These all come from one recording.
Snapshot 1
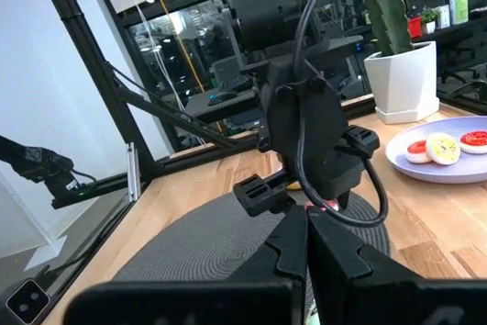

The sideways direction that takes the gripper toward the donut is right.
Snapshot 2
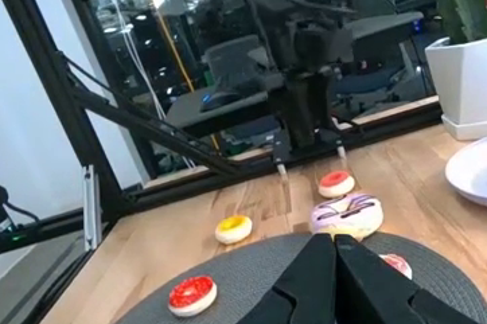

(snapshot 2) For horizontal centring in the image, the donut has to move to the left.
